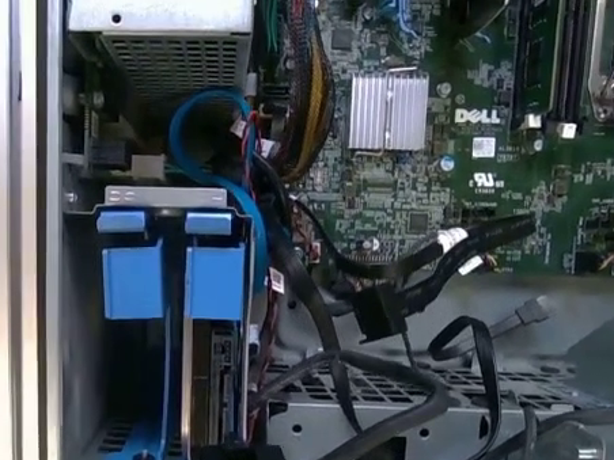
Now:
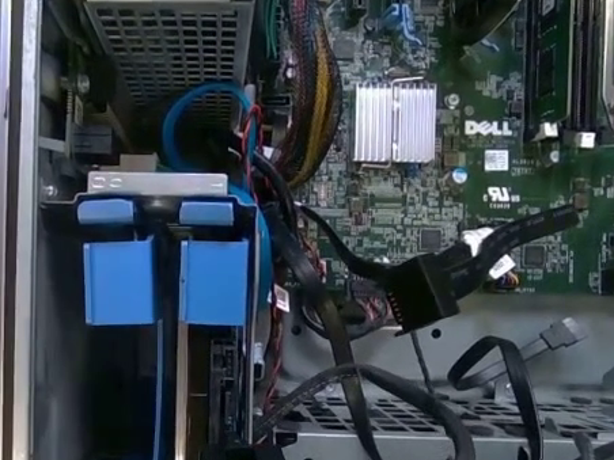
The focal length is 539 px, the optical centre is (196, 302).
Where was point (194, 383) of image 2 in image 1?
[197, 367]
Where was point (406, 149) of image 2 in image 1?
[398, 138]
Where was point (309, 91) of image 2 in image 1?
[303, 96]
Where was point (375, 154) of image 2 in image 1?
[369, 141]
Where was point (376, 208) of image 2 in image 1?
[369, 192]
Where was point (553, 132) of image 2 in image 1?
[536, 123]
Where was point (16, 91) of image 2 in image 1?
[43, 120]
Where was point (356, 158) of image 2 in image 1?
[351, 145]
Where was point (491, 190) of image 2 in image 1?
[476, 176]
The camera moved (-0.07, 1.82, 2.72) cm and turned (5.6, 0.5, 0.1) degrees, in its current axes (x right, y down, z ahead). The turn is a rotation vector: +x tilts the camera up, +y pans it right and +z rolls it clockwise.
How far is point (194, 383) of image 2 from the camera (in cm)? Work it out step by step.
Same point in image 1: (197, 367)
Lens distortion: small
Corrected for the turn = (197, 367) rotated by (-5.6, -0.5, -0.1) degrees = (192, 421)
Shift in y = 421 − 383 = 38 px
Pixels from centre = 421 − 302 = 119 px
Depth = (focal length × move down − pixels from centre × move ahead) / shift = (539 × 1.82 − 119 × 2.72) / 38 = (980.98 − 323.68) / 38 = 657.3 / 38 = 17.3 cm
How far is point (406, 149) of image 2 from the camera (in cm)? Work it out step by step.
Same point in image 1: (398, 138)
Lens distortion: small
Corrected for the turn = (398, 138) rotated by (-5.6, -0.5, -0.1) degrees = (388, 194)
Shift in y = 194 − 149 = 45 px
Pixels from centre = 194 − 302 = -108 px
Depth = (focal length × move down − pixels from centre × move ahead) / shift = (539 × 1.82 − (-108) × 2.72) / 45 = (980.98 − (-293.76)) / 45 = 1274.74 / 45 = 28.3 cm
